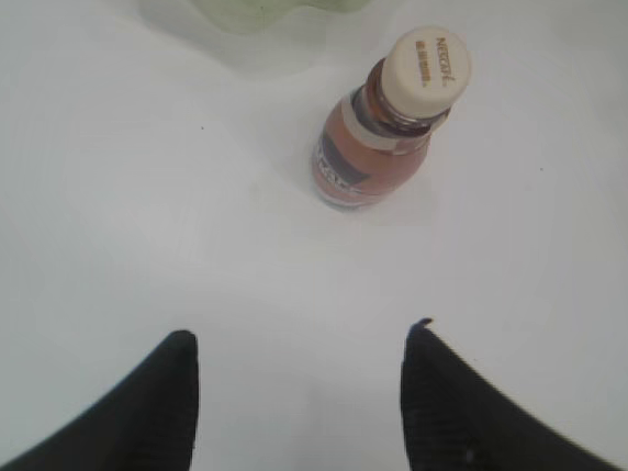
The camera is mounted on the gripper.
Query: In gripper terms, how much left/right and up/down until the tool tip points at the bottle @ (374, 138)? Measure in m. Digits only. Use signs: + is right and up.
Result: [+0.035, +0.021]
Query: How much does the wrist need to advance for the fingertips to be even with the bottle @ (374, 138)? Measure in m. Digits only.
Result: 0.147
